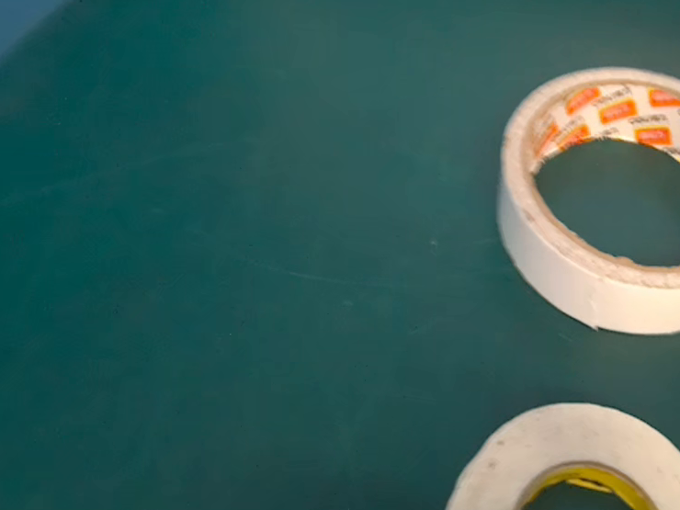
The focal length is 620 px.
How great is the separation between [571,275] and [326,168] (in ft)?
0.32

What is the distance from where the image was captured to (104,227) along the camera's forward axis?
0.23 metres

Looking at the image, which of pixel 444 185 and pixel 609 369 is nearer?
pixel 609 369

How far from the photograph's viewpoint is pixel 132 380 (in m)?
0.20

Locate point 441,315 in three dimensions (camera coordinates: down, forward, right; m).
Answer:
(0.019, 0.193, 0.033)

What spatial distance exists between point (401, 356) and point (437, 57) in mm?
133

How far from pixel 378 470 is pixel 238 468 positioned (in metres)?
0.04

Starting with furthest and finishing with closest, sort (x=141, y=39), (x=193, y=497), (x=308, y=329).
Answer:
1. (x=141, y=39)
2. (x=308, y=329)
3. (x=193, y=497)

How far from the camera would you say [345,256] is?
8.30 inches

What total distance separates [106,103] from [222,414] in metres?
0.13

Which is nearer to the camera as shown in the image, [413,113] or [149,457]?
[149,457]

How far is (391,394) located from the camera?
18.0cm

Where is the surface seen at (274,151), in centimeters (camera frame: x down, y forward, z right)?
(-3.4, 24.1, -2.1)

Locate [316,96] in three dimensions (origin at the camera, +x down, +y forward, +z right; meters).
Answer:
(-0.057, 0.256, -0.006)

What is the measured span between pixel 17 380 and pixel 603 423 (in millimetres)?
163

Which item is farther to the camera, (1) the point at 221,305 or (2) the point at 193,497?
(1) the point at 221,305

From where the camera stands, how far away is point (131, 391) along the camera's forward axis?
0.19 metres

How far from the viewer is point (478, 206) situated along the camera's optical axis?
0.711 feet

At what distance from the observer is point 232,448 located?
179 millimetres

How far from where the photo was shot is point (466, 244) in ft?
0.68

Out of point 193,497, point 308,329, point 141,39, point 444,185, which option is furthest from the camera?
point 141,39

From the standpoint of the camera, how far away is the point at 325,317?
19.8cm
